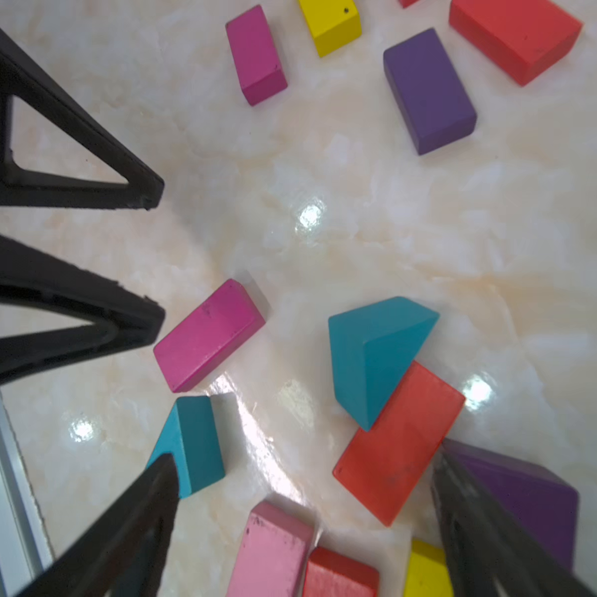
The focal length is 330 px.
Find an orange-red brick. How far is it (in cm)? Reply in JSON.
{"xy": [401, 445], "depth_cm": 13.9}
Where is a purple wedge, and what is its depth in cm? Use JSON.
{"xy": [525, 491], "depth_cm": 11.2}
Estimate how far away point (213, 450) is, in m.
0.168
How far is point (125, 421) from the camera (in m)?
0.196
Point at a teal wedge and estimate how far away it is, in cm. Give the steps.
Position in the image: (193, 445)
Edges: (151, 453), (219, 441)
Apparent size = sqrt((219 - 151)**2 + (453 - 441)**2) = 69 px
Real size ~ 3.2 cm
Distance from the camera = focal length * real size / apparent size = 330 * 3.2 / 69 = 15.3 cm
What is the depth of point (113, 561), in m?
0.063
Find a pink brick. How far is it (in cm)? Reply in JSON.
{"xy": [274, 553], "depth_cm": 14.1}
